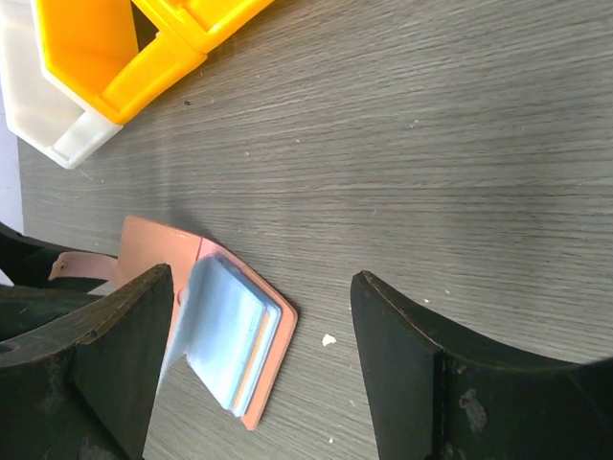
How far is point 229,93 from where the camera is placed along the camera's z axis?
0.283 m

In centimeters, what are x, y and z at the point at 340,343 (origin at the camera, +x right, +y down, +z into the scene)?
(1.9, 6.6, 24.2)

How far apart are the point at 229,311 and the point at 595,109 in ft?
0.733

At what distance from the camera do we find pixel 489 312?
190 mm

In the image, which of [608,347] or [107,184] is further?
[107,184]

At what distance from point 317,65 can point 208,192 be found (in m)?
0.125

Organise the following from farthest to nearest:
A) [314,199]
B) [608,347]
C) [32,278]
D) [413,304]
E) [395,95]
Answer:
[32,278]
[314,199]
[395,95]
[608,347]
[413,304]

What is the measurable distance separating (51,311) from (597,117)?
0.283 m

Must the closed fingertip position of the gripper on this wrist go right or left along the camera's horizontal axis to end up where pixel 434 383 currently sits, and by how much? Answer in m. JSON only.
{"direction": "right", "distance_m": 0.040}

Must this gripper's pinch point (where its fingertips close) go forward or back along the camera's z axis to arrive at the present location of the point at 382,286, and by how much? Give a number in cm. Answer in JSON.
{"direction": "back", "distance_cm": 2.5}

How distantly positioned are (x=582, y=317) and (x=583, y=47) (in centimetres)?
10.2

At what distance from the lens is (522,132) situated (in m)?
0.176

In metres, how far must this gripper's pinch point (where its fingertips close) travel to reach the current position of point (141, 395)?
0.056

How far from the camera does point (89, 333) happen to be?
0.081 meters

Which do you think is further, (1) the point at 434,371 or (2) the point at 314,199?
(2) the point at 314,199

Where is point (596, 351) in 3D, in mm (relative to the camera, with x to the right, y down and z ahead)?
(110, 46, 167)

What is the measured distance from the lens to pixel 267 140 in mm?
265

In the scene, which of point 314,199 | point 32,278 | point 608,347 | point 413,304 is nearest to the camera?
point 413,304

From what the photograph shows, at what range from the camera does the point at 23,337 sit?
3.16 inches

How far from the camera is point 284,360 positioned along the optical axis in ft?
0.889

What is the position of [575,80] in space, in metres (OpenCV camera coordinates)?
(0.100, -0.056, 0.164)

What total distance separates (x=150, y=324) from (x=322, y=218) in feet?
0.462

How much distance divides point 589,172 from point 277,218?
0.161 m

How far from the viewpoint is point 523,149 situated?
176 millimetres

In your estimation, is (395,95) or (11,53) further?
(11,53)

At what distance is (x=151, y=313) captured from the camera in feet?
0.386

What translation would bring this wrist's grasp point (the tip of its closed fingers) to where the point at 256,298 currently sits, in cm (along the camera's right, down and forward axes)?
(-1.6, 2.7, 11.6)
